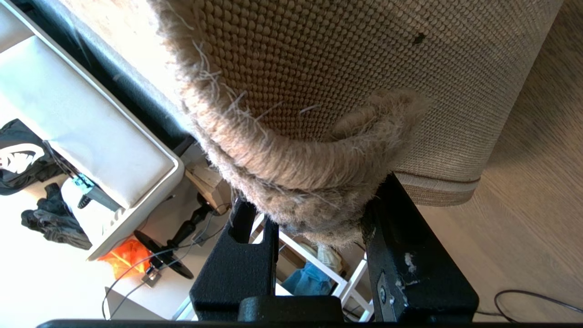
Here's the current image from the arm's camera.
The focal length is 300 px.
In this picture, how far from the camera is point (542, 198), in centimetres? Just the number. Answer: 34.8
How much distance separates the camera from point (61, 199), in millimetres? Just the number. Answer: 1308
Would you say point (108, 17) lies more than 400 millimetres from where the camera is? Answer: yes
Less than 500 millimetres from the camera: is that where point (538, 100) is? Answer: yes
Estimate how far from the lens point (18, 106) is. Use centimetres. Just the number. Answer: 98.4
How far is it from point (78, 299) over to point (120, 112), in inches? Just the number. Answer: 35.8
